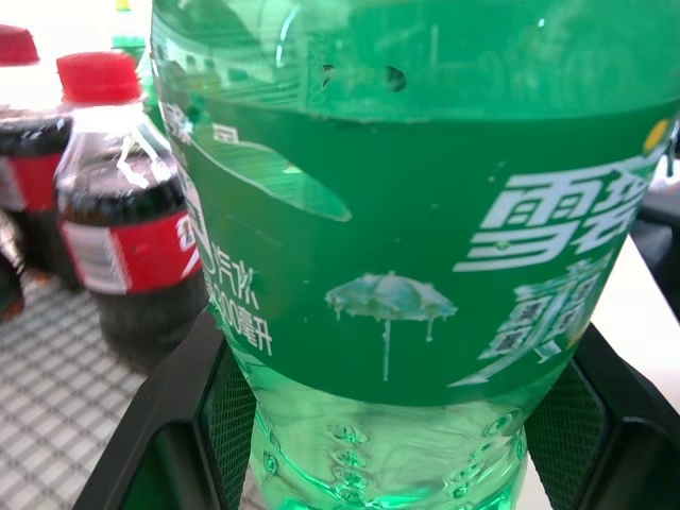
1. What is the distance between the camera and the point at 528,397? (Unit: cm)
6.1 cm.
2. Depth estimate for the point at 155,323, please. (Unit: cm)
19.8 cm.
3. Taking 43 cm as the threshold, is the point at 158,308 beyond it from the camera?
No.
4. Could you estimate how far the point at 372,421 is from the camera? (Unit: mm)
60 mm.
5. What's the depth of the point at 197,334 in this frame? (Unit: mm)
71 mm.
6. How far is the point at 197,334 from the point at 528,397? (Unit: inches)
2.1 in.
